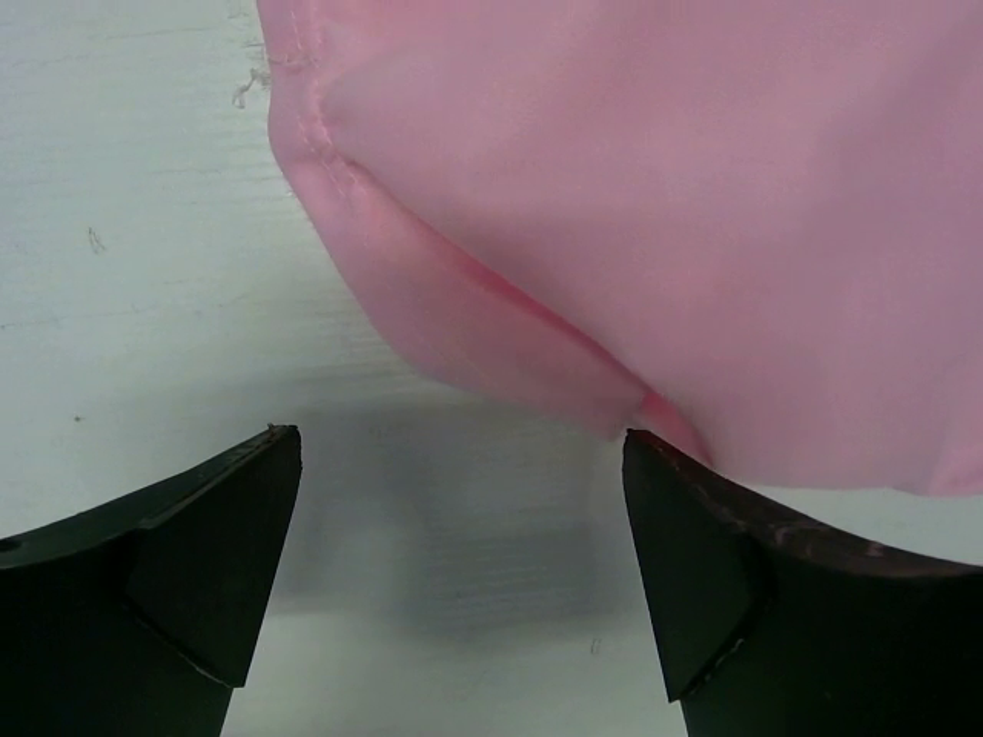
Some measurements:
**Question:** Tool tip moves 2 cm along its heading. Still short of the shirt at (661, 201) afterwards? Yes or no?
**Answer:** yes

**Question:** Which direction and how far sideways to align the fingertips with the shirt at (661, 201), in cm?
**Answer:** right by 4.9

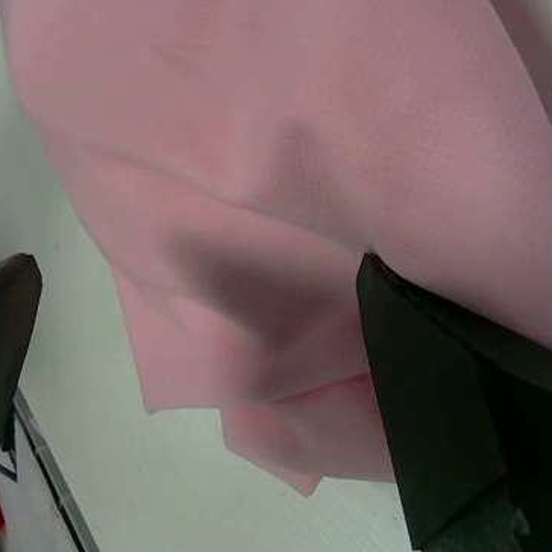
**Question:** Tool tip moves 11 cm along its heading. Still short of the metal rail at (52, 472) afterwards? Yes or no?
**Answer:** no

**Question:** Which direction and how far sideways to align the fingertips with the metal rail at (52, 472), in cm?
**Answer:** left by 13.5

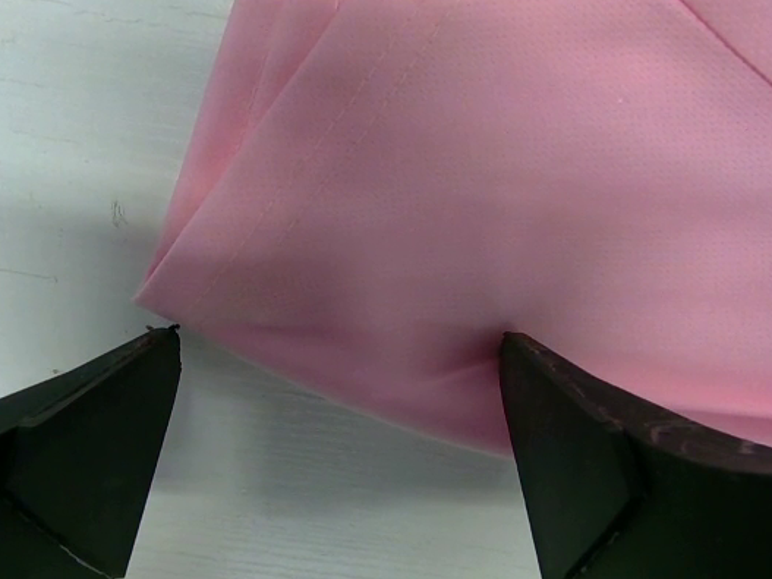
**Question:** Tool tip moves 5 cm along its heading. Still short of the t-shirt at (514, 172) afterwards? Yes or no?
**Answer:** no

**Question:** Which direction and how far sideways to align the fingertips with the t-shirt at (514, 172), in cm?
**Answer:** right by 4.2

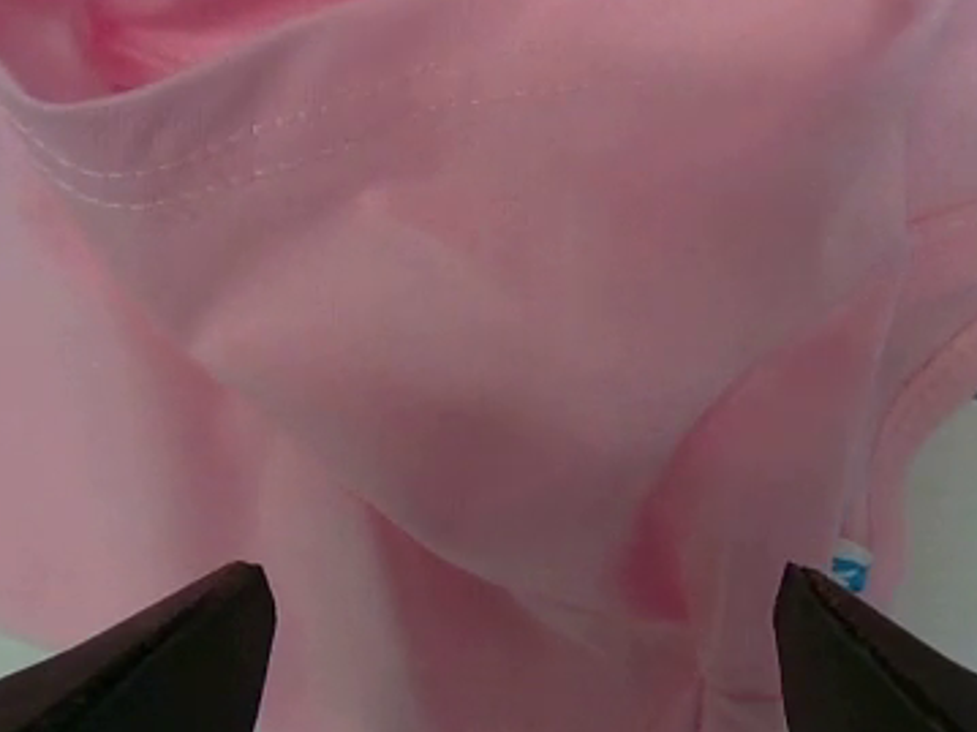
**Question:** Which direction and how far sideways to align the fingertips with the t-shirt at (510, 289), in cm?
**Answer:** left by 0.3

